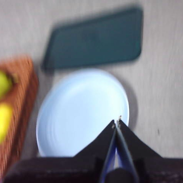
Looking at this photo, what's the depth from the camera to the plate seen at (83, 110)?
36.0 cm

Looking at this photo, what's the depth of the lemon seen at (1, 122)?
36.7 cm

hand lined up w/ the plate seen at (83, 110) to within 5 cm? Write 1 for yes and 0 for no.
0

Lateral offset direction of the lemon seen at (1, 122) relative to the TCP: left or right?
Left

